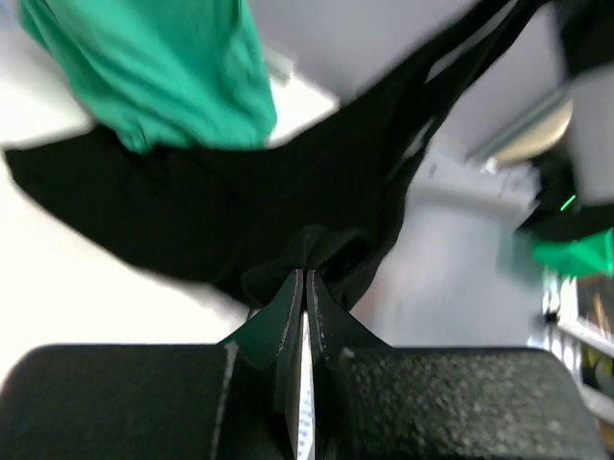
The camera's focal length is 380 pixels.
> At what distance from the camera does pixel (461, 316) appear? Give it in cm. Tell me briefly.
Along the camera's viewing axis, pixel (461, 316) is 62.0 cm out.
> Straight-line distance, pixel (500, 215) to pixel (96, 278)? Give it in cm. Tell me briefly.
Going straight from pixel (500, 215) to pixel (96, 278) covers 49.7 cm.
> Depth estimate for pixel (96, 278), please. Give it in cm. Tell me briefly.
Pixel (96, 278) has a depth from the camera of 42.9 cm.
> Verify: pixel (467, 345) has smaller depth from the camera than pixel (222, 149).
no
> Work out whether pixel (431, 210) or pixel (121, 234) is the more distant one. Tell me briefly.
Depth comparison of pixel (431, 210) and pixel (121, 234): the farther is pixel (431, 210).
> What is the distance between the camera and pixel (500, 215)? Give it in cm. Tell me briefly.
Measured from the camera, pixel (500, 215) is 47.8 cm away.
> For the log: distance between pixel (121, 234) and pixel (222, 149)? Give it in cm. Tell me briefly.
As the crow flies, pixel (121, 234) to pixel (222, 149) is 16.8 cm.
